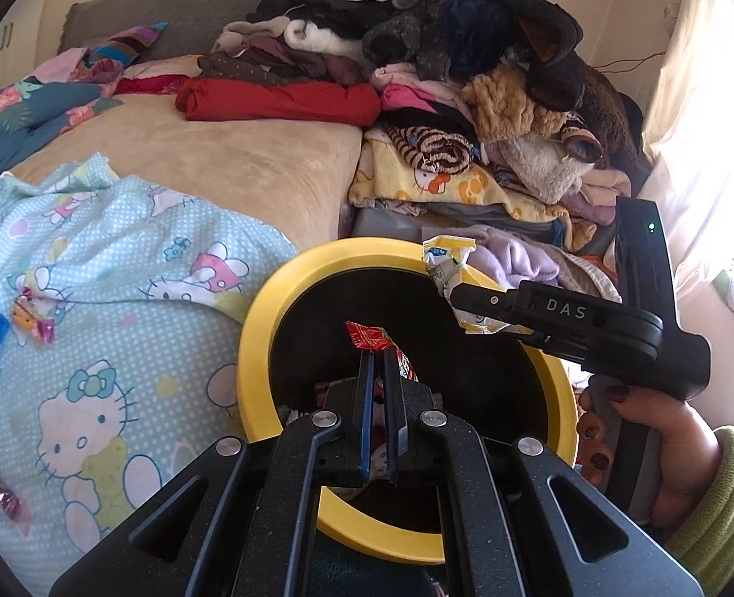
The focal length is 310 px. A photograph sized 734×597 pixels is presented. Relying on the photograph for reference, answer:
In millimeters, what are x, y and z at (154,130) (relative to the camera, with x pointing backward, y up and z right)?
(-468, 356, -467)

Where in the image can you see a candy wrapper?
(33, 318)

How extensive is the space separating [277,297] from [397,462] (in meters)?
0.15

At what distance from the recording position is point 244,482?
6.4 centimetres

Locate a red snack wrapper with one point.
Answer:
(368, 338)

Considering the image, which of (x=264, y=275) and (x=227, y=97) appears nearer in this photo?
(x=264, y=275)

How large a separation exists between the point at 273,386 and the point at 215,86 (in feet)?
2.32

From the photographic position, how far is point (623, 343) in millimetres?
101

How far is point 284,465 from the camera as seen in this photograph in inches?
2.46

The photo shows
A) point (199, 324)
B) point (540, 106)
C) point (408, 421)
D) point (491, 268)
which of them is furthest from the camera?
point (540, 106)

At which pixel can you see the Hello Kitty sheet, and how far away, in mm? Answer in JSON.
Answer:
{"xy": [127, 369], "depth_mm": 161}

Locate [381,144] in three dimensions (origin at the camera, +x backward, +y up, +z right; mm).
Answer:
(-733, 404, 38)

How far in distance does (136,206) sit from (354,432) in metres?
0.33

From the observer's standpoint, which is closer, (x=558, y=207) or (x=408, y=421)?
(x=408, y=421)

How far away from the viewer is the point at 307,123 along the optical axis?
0.62 metres

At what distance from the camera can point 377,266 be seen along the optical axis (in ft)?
0.93

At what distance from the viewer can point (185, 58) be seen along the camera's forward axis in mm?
817

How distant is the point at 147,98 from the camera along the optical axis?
2.145ft

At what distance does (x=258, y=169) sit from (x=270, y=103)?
0.32 meters

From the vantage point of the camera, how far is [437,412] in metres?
0.08
